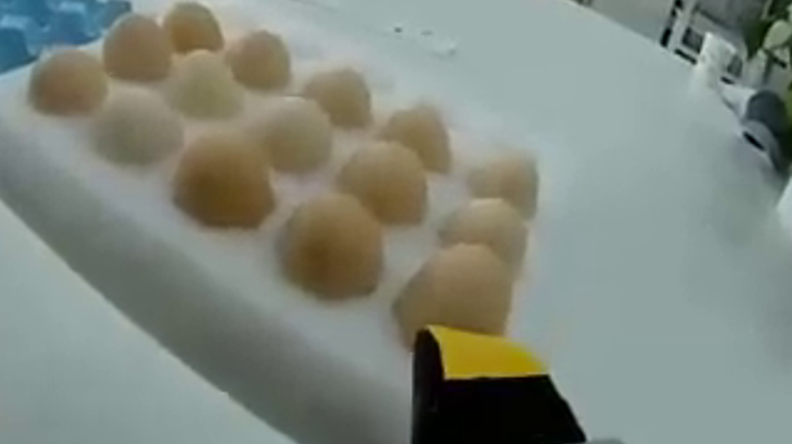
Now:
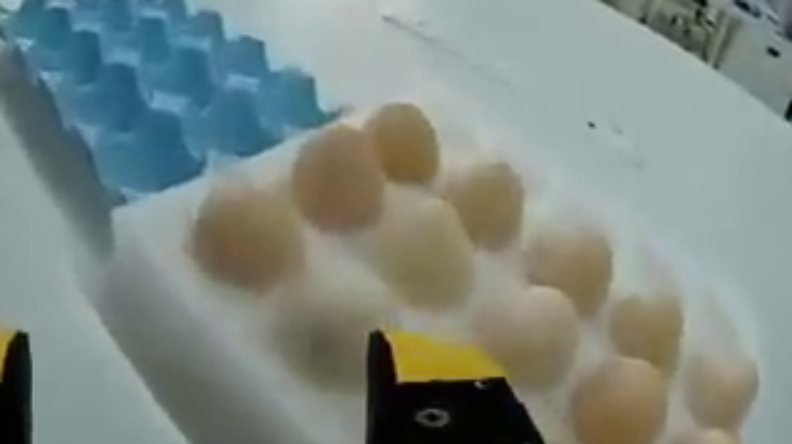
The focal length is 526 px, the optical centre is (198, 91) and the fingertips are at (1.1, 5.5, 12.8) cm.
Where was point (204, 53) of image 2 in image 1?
[80, 15]
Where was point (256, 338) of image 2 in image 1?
[145, 202]
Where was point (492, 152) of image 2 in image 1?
[340, 60]
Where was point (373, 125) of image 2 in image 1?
[231, 48]
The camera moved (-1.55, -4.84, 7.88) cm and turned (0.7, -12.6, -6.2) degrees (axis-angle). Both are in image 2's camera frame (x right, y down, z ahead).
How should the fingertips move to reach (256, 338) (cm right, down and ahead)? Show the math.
In image 1: (145, 202)
Lens distortion: too large to triangulate
Depth by eye: about 15.6 cm
Right of the camera: about 1.9 cm
Down from the camera: about 8.0 cm
From the fingertips = (right, down, depth) - fingertips = (1.9, 8.0, 15.6) - (1.1, 5.5, 12.8) = (0.8, 2.5, 2.8) cm
Would the fingertips close on that exact spot? no
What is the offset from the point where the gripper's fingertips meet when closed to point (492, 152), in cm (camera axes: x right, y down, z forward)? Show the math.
In image 1: (340, 60)
Lens distortion: too large to triangulate
Depth by eye: about 25.5 cm
Right of the camera: about 16.2 cm
Down from the camera: about 3.4 cm
From the fingertips = (right, down, depth) - fingertips = (16.2, 3.4, 25.5) - (1.1, 5.5, 12.8) = (15.1, -2.1, 12.7) cm
Would the fingertips close on that exact spot? no
